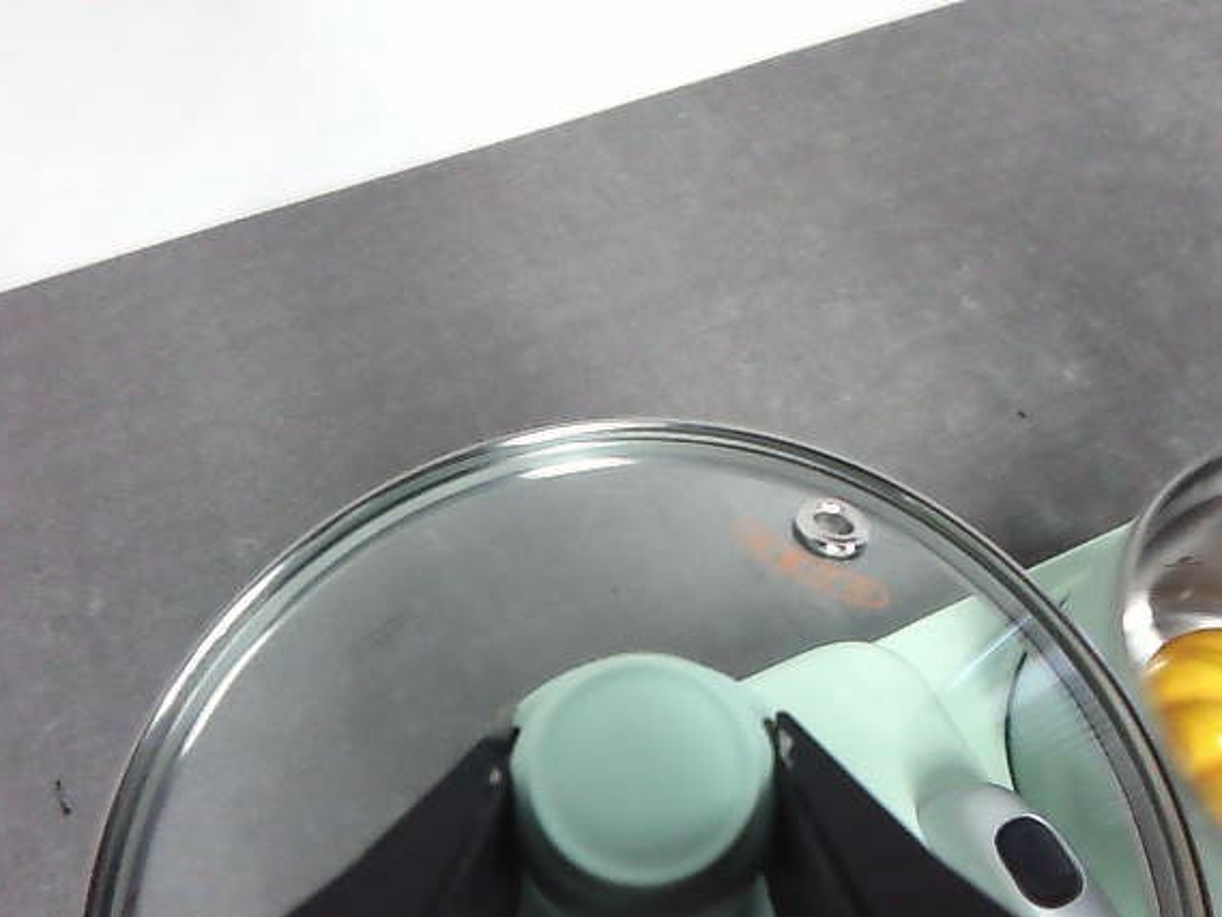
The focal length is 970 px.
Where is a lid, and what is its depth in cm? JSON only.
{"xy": [595, 578], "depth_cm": 17.1}
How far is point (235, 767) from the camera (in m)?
0.152
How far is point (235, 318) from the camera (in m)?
0.501
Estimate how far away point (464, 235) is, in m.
0.535
